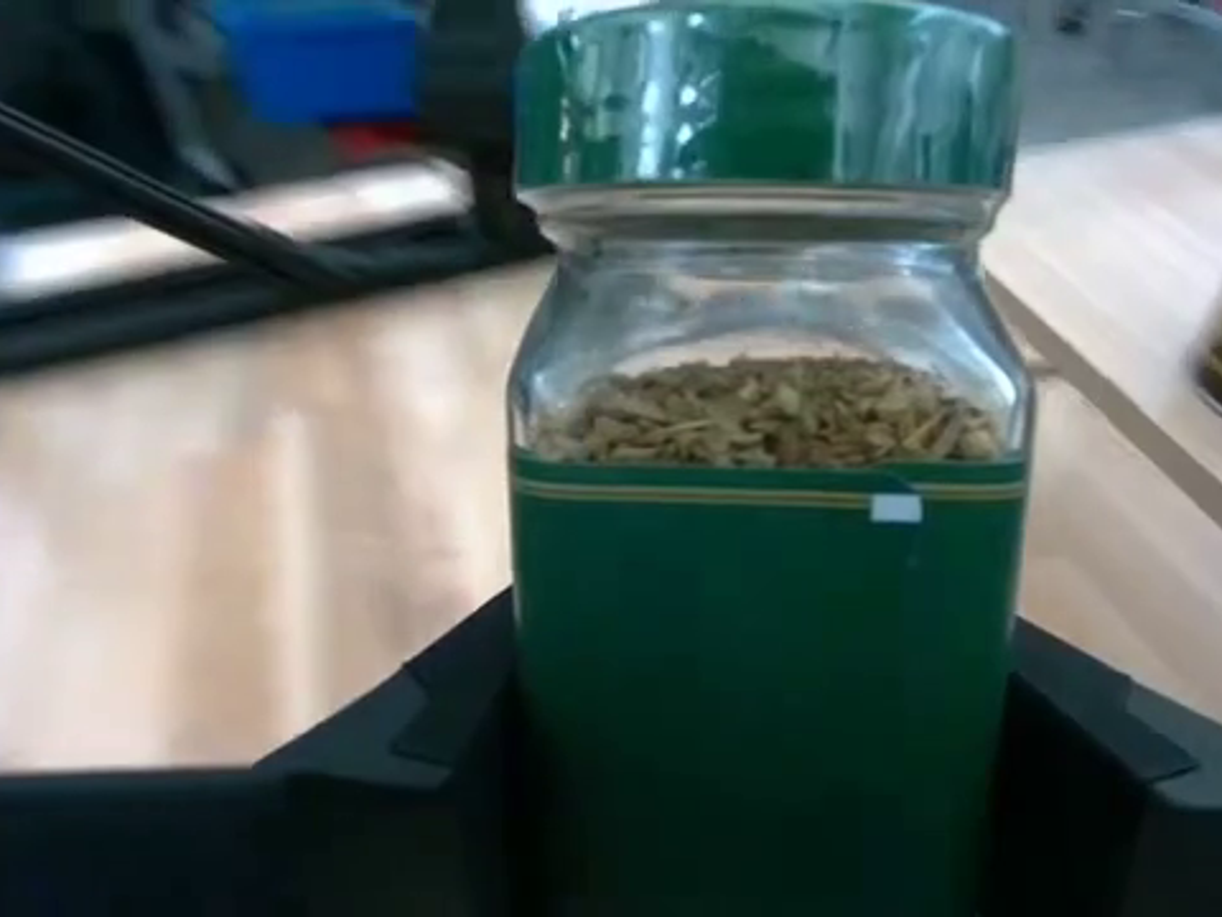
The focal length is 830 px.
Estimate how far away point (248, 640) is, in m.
0.367
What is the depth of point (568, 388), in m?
0.069
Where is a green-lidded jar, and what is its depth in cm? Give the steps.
Location: (765, 485)
Edges: (510, 458), (1029, 458)
Size in pixels = 1029 - 510 = 519 px
True size: about 4.4 cm
Distance = focal length * true size / size in pixels = 830 * 4.4 / 519 = 7.0 cm
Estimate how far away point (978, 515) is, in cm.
6.7
